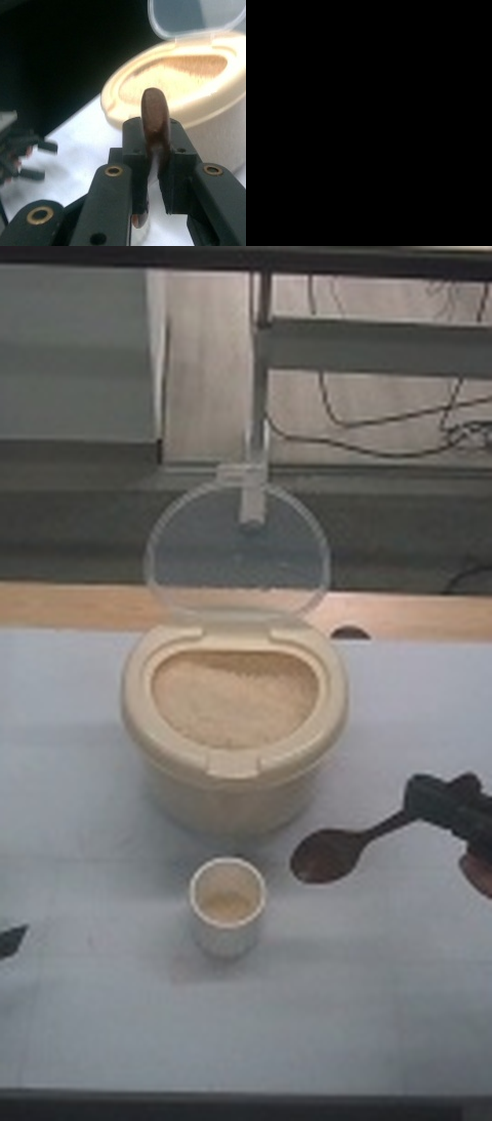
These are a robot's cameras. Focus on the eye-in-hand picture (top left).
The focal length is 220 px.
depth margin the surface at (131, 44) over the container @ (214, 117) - 1.22 m
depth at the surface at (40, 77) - 1.18 m
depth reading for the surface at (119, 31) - 1.38 m
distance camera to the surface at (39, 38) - 1.13 m
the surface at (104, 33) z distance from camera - 1.33 m
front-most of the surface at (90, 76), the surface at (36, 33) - the surface at (36, 33)
